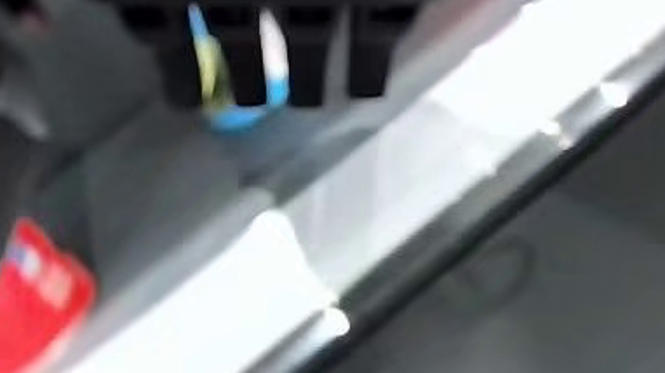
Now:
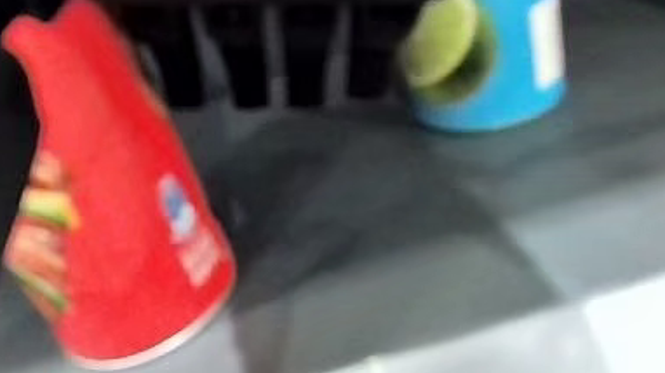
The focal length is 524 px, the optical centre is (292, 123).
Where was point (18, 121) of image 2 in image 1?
on the gripper
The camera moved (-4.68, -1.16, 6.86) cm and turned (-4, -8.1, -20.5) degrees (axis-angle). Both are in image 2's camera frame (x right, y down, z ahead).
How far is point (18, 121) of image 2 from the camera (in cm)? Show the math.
In image 1: it moves with the camera, so can't triangulate
Depth ≈ 6.5 cm
